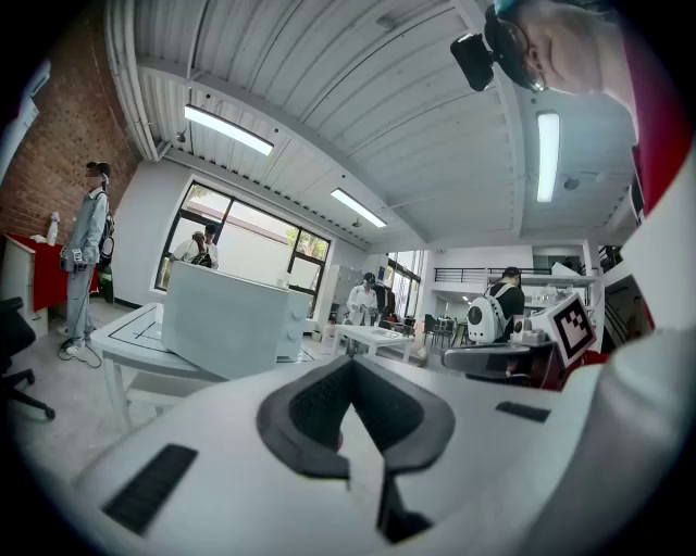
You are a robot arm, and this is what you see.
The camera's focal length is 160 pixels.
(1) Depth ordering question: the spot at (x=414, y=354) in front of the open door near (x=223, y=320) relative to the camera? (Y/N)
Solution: N
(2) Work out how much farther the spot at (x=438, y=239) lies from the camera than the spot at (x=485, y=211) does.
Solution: 4 ft
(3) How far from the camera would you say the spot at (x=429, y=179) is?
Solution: 6 ft
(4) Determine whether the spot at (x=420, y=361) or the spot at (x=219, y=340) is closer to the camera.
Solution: The spot at (x=219, y=340)
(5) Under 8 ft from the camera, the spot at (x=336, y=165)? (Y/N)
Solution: Y
